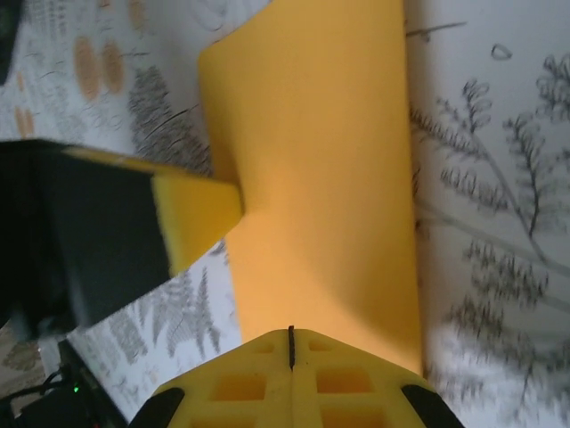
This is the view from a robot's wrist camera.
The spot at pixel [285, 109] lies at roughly 11.8 cm from the camera.
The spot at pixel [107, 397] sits 37.6 cm from the camera.
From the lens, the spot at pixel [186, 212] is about 11.8 cm away.
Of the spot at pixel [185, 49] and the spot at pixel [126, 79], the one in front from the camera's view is the spot at pixel [185, 49].
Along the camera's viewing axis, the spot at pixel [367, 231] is 10.5 cm out.
